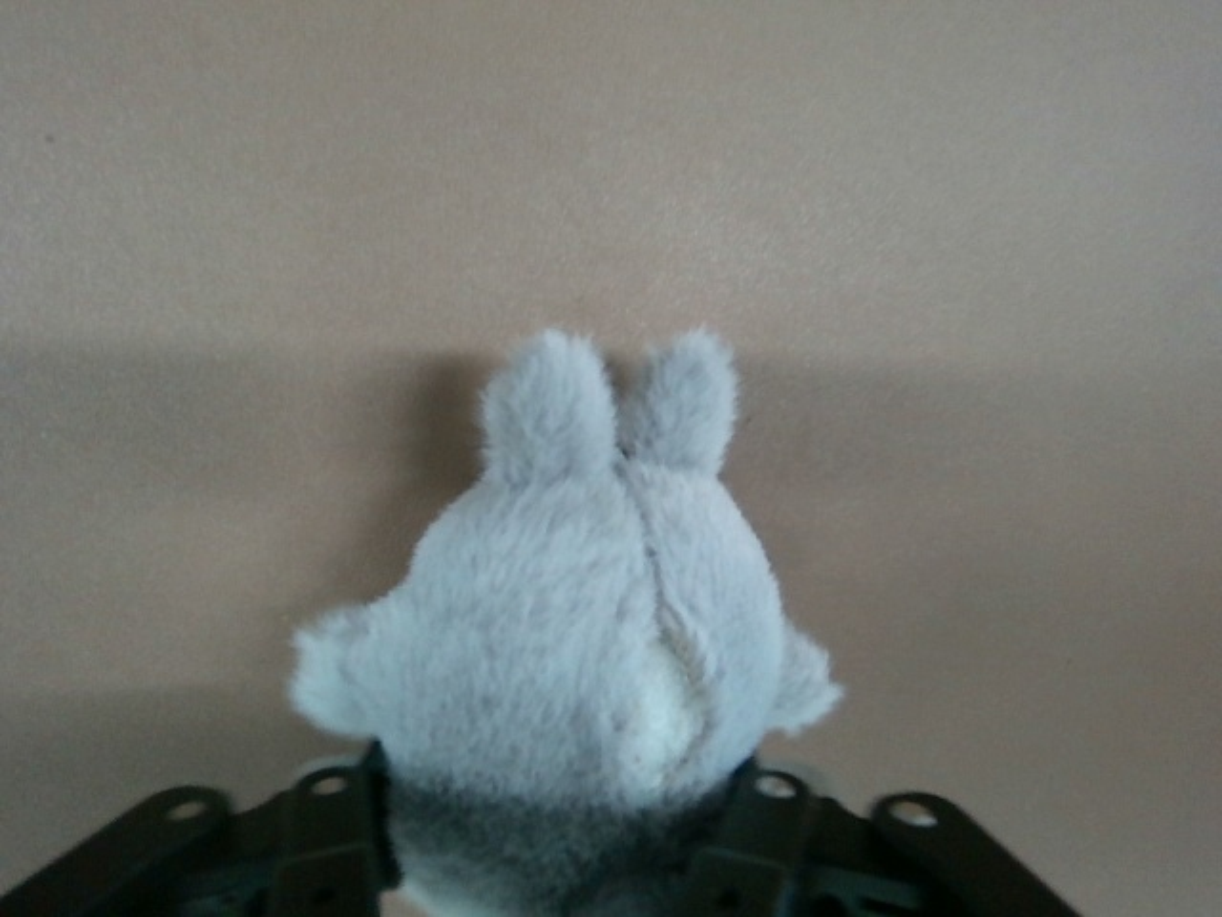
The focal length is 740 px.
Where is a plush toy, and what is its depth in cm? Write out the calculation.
Pixel: (569, 673)
Endpoints: (439, 517), (739, 762)
Size in pixels = √((739 − 439)² + (762 − 517)²) = 387 px
True size ≈ 6.5 cm
Depth = focal length × true size / size in pixels = 740 × 6.5 / 387 = 12.4 cm
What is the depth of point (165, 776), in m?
0.151
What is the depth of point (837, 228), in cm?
17.3
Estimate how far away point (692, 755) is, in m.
0.117
